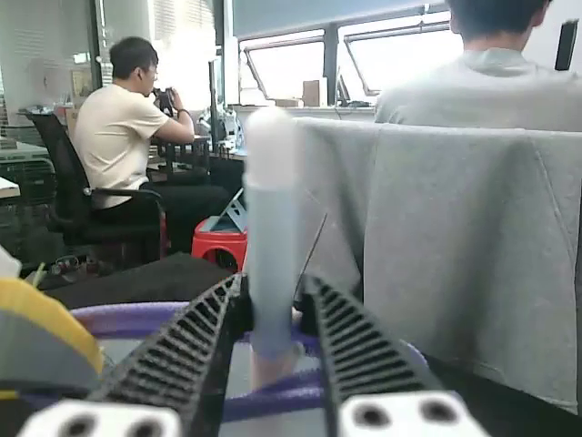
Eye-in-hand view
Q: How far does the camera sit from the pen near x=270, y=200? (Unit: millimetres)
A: 115 mm
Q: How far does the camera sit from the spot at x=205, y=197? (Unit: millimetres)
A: 2198 mm
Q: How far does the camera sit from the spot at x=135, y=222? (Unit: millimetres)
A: 2089 mm
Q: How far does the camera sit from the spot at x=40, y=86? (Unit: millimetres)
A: 3371 mm
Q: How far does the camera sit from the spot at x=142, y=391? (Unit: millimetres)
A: 83 mm
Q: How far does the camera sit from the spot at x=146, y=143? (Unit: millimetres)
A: 2082 mm
